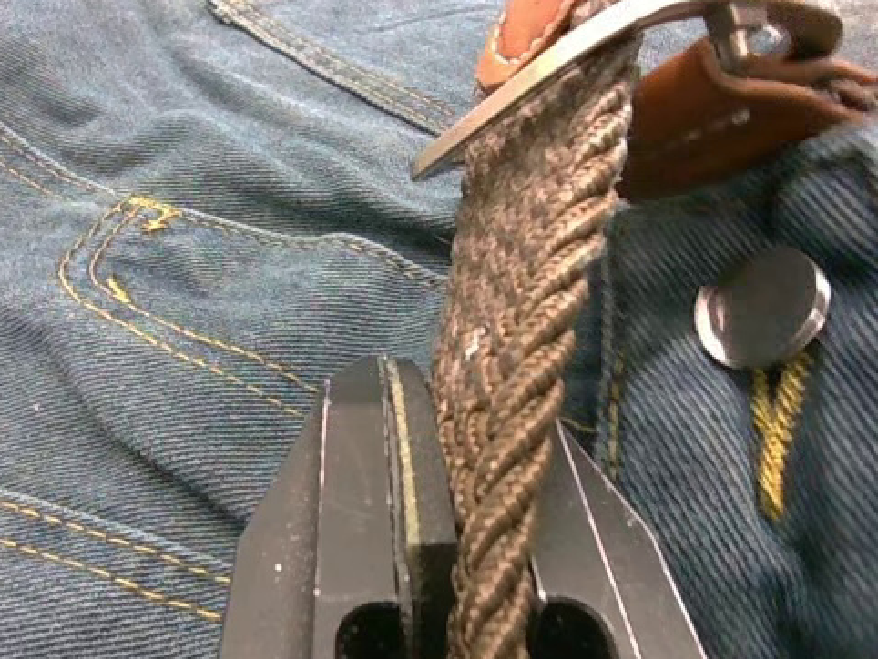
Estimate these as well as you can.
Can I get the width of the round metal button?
16 mm
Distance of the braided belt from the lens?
63 mm
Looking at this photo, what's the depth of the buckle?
67 mm
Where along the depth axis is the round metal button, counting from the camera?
86 mm
